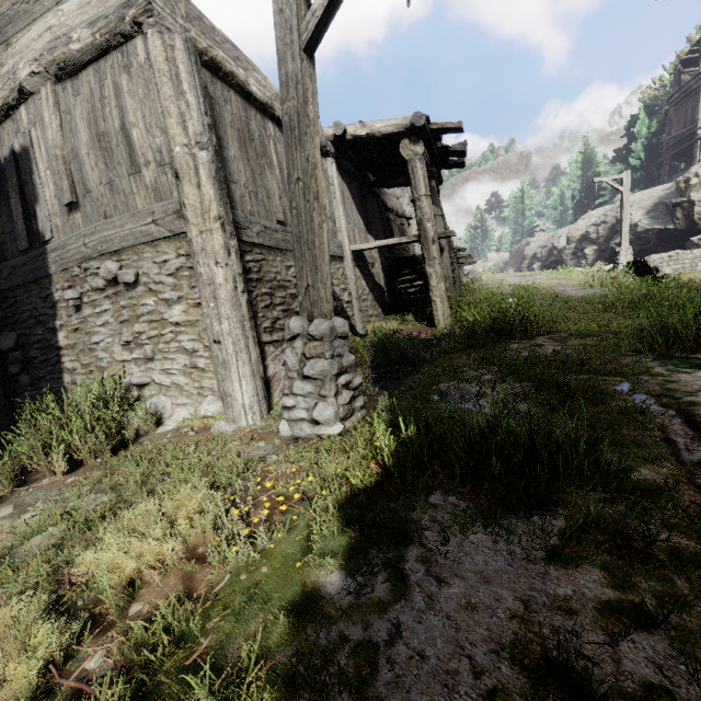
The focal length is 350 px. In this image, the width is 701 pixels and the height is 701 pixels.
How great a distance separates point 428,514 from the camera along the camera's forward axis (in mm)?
2229

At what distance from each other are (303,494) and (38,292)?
5.72 meters

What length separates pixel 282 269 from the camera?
19.4 feet

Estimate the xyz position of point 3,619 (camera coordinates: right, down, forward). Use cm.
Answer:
(-174, 135, 176)

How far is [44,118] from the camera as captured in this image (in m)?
4.88

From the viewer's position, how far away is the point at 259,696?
1402 mm

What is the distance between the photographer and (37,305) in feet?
18.1

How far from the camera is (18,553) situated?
8.31ft

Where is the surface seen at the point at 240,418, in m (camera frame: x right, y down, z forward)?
(-1.33, 0.83, 4.25)

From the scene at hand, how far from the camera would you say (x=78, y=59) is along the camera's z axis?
459 centimetres

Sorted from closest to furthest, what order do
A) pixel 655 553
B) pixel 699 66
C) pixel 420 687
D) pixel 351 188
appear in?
pixel 420 687
pixel 655 553
pixel 351 188
pixel 699 66

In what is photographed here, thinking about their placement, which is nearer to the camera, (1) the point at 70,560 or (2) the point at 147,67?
(1) the point at 70,560

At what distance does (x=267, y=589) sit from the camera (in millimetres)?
1926

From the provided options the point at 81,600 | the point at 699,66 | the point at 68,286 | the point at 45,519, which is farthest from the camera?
the point at 699,66

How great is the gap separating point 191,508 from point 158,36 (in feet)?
16.9

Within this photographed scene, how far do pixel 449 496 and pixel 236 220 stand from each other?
4.42 meters

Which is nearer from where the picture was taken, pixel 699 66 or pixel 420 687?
pixel 420 687

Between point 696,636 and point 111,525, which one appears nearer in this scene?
point 696,636

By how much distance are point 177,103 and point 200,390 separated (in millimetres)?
3431

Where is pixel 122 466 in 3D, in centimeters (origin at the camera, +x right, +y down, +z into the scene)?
(-239, 121, 367)

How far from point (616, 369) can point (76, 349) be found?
750cm

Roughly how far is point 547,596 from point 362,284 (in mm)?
8756

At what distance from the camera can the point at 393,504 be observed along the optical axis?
240 cm
